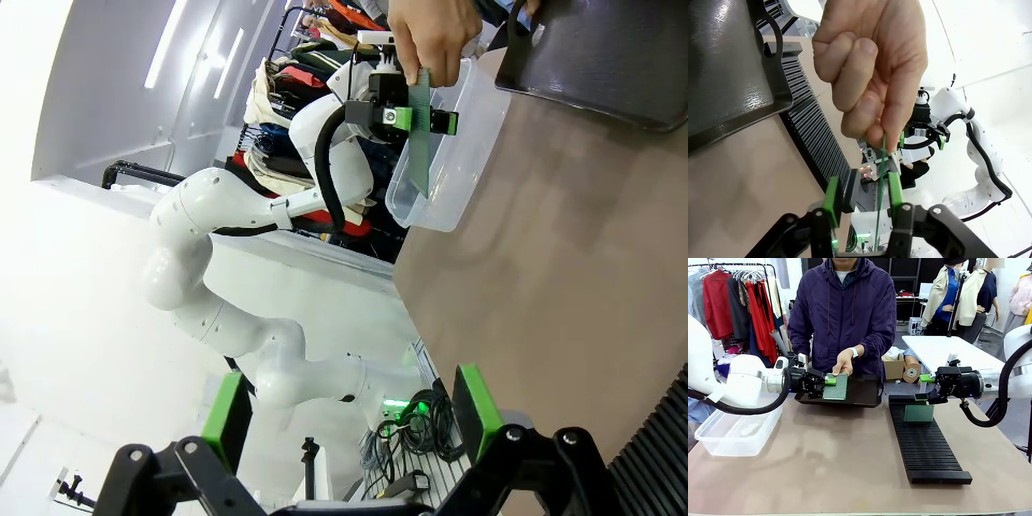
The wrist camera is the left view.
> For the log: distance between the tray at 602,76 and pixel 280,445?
About 2534 millimetres
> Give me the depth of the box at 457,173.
About 642 millimetres
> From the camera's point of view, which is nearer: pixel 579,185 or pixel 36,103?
Pixel 579,185
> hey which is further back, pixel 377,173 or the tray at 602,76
Pixel 377,173
